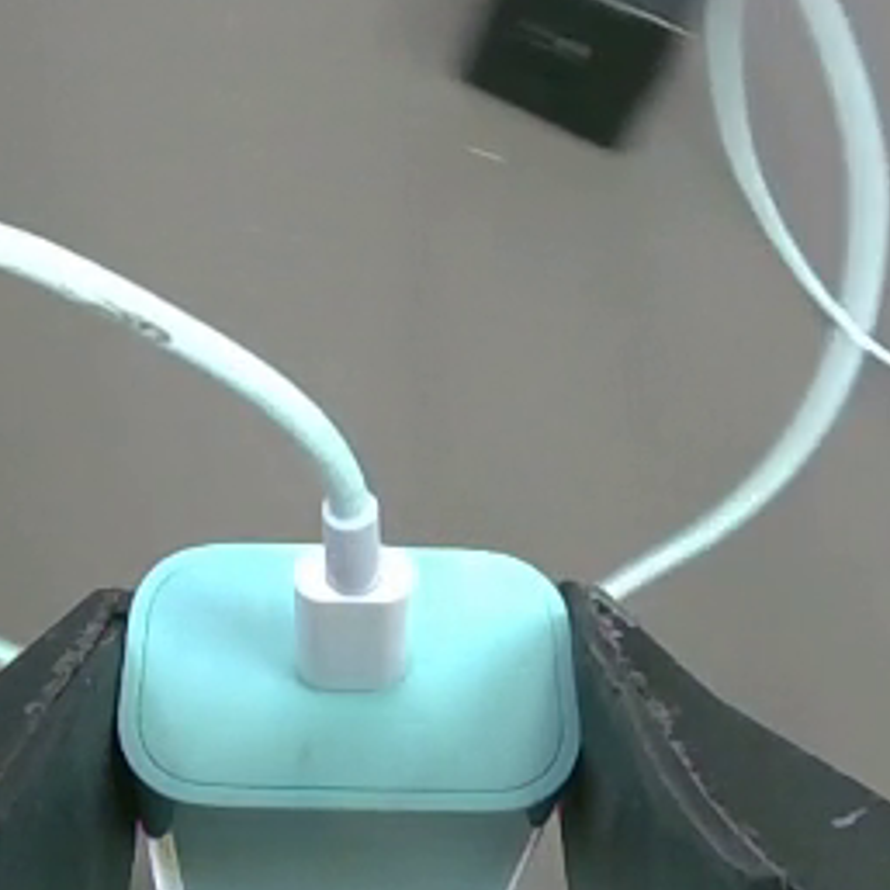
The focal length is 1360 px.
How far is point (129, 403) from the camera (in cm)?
38.2
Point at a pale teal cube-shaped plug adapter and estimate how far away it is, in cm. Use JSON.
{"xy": [358, 819], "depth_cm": 12.1}
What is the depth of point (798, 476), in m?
0.403
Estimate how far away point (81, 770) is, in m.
0.111
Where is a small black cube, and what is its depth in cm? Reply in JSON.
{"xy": [580, 32], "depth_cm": 40.4}
